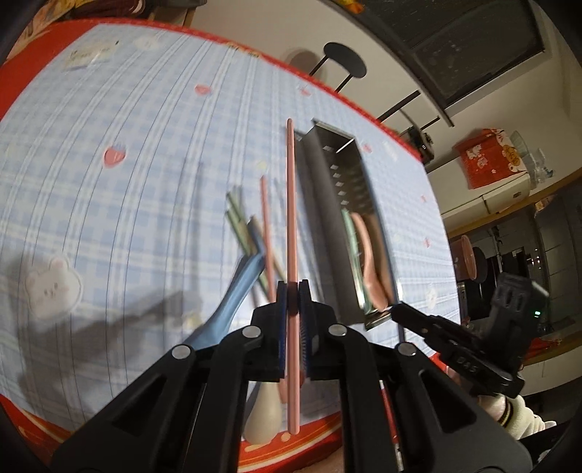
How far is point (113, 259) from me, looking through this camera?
Around 14.0cm

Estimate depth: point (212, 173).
Around 22.1cm

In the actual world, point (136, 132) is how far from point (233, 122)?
Around 12.6cm

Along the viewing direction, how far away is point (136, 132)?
Around 18.0cm

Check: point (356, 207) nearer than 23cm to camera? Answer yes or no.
No

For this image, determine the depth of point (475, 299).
Around 229.3cm

